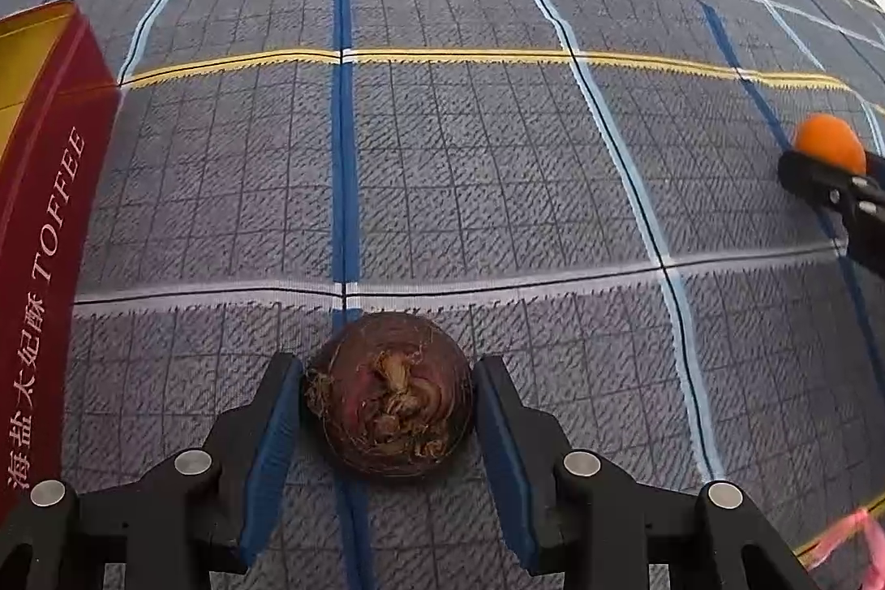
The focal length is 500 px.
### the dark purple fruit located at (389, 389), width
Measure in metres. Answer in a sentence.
To fit around the dark purple fruit located at (389, 389), the fingers should spread 0.037 m.

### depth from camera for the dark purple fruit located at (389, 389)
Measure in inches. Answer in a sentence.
From where the picture was taken, the dark purple fruit located at (389, 389) is about 4.1 in away.

